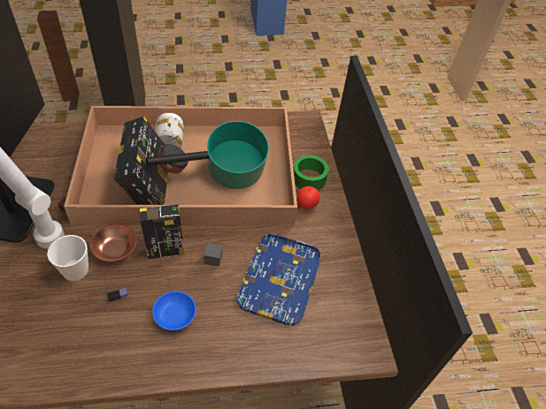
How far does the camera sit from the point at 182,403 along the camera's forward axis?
1.86m

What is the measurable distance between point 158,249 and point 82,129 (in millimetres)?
562

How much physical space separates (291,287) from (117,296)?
0.42 meters

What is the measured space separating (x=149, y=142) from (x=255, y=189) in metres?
0.32

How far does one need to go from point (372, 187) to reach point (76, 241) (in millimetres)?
804

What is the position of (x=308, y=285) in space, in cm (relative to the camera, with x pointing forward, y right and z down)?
(126.0, 8.6, 20.0)

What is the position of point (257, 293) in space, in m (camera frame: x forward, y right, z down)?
(1.236, -0.037, 0.217)

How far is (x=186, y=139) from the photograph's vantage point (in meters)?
1.56

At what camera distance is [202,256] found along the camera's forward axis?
129.5cm

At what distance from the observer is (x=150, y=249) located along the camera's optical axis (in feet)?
4.09

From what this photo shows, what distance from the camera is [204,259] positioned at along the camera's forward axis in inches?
49.78

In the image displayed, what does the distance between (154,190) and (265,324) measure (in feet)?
1.49

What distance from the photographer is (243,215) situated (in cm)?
134.0

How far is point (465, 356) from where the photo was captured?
2061 millimetres

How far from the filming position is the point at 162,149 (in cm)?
137.3

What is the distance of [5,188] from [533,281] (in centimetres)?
213.9

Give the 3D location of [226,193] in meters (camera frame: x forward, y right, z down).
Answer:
(1.431, -0.133, -0.030)

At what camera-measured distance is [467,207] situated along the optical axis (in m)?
2.56
